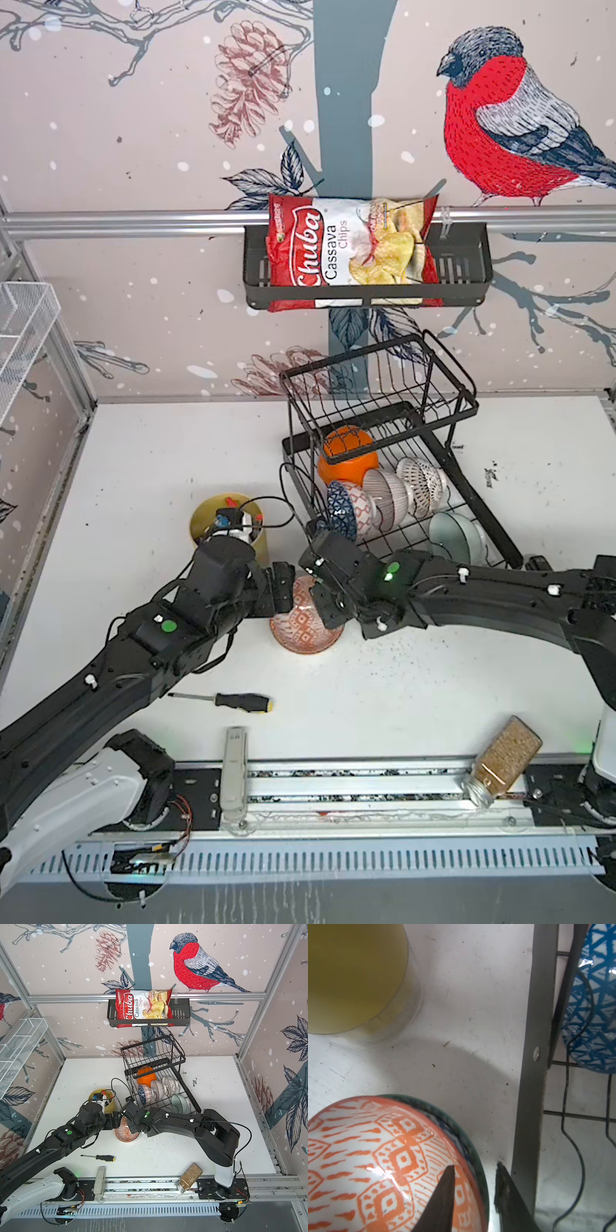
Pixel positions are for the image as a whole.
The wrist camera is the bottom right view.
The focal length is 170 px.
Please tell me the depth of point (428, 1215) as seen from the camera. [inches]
That's 2.5 inches.
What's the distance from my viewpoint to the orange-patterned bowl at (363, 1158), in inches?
That's 5.2 inches.
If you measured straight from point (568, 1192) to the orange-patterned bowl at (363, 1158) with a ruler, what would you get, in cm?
16.3 centimetres
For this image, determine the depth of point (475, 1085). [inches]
Estimated at 6.3 inches.
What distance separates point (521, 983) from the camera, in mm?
Approximately 166 millimetres.
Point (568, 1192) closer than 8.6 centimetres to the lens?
No.
